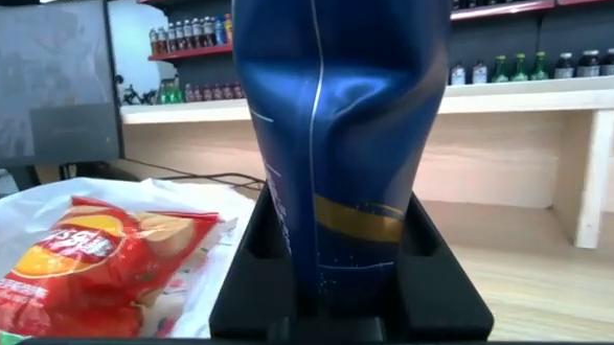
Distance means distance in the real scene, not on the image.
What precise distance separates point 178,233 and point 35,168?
0.528 m

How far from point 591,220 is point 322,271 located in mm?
433

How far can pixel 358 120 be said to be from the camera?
0.167 ft

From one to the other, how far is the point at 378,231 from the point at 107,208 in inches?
12.45

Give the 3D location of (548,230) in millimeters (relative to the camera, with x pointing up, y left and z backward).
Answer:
(-71, -294, -420)

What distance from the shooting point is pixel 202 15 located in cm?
205.0

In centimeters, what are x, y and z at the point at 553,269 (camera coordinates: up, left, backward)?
(-9.9, -25.3, -35.4)

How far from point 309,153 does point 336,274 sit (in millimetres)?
29

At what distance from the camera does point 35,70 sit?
597mm

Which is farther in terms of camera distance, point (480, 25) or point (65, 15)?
point (480, 25)

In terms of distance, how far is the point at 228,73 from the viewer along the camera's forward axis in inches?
75.11

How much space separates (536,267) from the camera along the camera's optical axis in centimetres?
36.1

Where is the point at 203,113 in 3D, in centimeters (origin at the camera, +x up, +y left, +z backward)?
(9.2, 16.1, -53.8)

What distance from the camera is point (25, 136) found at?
2.005ft

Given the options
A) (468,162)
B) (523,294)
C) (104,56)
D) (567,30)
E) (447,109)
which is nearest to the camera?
(523,294)

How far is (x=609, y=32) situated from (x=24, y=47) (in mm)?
1995

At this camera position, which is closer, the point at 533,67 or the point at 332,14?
the point at 332,14

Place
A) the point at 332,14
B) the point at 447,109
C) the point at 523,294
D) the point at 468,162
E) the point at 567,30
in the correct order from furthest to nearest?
the point at 567,30
the point at 468,162
the point at 447,109
the point at 523,294
the point at 332,14

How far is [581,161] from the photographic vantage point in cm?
37.4

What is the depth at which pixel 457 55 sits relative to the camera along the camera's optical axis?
1.691 meters

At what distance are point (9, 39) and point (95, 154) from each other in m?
0.247

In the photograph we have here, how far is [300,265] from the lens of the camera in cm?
7.3
